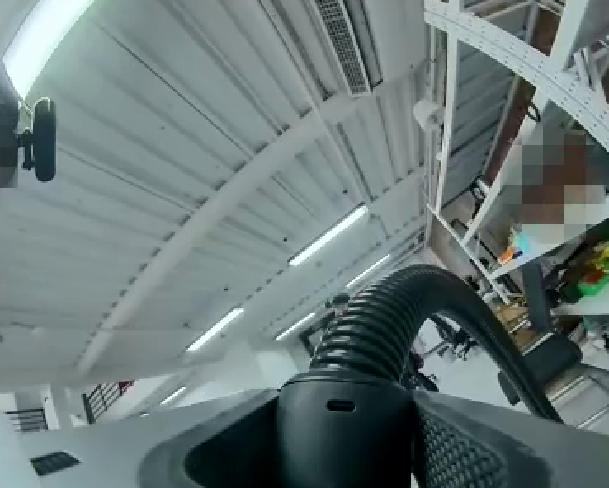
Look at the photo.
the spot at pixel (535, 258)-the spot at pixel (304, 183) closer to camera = the spot at pixel (535, 258)
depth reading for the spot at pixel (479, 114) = 4 feet
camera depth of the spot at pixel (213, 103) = 5 feet
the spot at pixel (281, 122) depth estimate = 7 feet
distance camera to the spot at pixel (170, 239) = 8 feet
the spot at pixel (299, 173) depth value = 9 feet
